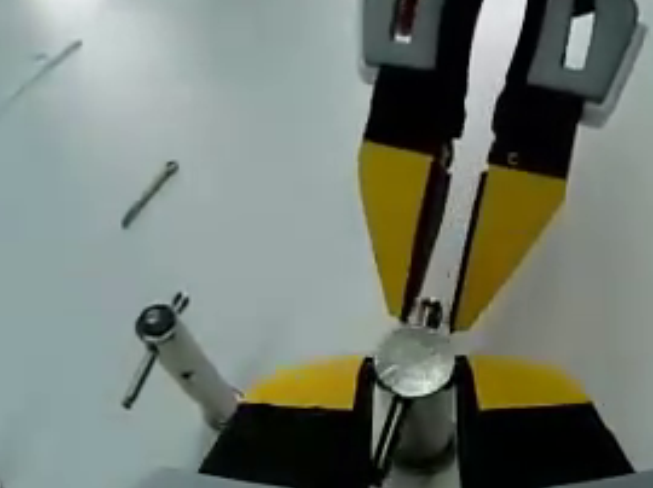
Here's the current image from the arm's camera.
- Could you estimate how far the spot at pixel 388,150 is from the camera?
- 132 mm.
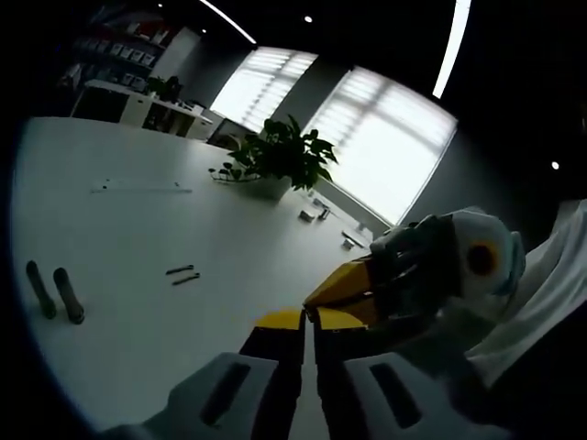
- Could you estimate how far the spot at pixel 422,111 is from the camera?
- 1970 mm.
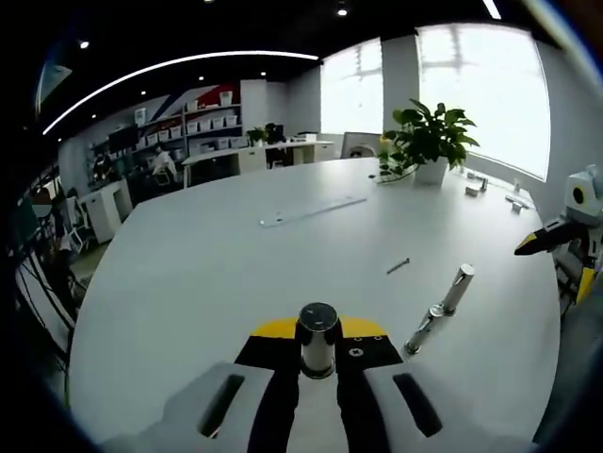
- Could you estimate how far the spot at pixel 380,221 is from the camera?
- 434 mm.
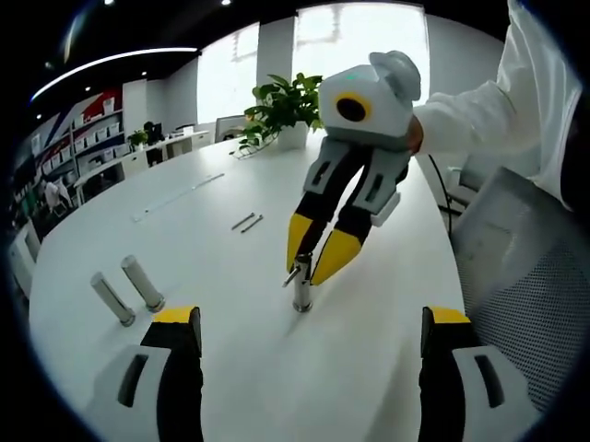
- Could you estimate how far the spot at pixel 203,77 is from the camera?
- 2771 mm.
